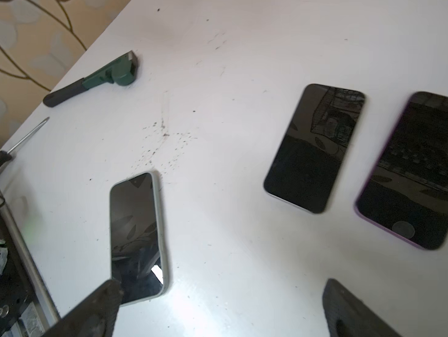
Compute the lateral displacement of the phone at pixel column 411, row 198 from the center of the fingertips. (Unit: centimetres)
18.2 centimetres right
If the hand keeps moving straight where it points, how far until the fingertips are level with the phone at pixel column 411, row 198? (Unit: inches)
3.9 inches
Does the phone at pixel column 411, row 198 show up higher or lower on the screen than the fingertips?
higher
